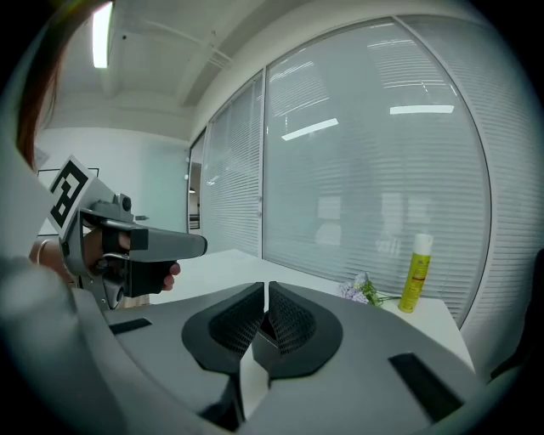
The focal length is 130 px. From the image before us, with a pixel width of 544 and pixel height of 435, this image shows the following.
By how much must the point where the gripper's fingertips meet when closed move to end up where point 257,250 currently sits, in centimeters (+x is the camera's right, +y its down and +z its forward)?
(-8.7, 15.8, 70.6)

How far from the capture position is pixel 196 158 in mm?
2065

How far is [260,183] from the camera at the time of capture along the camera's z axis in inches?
30.47

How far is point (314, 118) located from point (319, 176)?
309 mm

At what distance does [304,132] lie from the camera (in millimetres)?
575

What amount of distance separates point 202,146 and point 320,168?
2105 millimetres

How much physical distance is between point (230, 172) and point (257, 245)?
65.5cm

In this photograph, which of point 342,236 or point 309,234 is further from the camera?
point 309,234

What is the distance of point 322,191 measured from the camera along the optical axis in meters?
0.54

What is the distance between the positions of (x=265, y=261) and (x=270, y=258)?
0.03m

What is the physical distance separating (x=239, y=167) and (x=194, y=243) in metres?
0.94

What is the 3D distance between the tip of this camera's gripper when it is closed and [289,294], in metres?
0.03

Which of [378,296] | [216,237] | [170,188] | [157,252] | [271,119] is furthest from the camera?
[170,188]

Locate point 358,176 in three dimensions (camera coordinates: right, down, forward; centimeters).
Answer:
(33.9, -16.2, 43.5)

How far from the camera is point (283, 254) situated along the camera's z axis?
685mm

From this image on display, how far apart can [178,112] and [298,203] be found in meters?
3.15

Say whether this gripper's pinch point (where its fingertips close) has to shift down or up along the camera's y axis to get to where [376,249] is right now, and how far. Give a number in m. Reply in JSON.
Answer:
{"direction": "down", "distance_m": 0.066}

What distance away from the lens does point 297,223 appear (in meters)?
0.63

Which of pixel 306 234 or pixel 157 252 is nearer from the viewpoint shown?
pixel 157 252

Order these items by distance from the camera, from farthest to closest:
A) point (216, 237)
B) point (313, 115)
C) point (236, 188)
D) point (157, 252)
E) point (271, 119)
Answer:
point (216, 237) → point (236, 188) → point (271, 119) → point (313, 115) → point (157, 252)

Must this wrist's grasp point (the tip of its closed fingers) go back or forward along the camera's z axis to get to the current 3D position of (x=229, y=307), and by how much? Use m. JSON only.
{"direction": "back", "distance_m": 0.042}

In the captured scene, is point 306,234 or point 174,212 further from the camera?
point 174,212

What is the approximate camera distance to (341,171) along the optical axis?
0.48 meters

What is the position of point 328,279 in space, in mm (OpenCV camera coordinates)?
(255, 277, 518)

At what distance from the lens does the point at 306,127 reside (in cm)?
56.6

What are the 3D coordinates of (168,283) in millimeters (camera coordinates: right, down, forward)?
(-116, 74, 113)

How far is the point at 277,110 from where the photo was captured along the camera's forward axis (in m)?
0.68
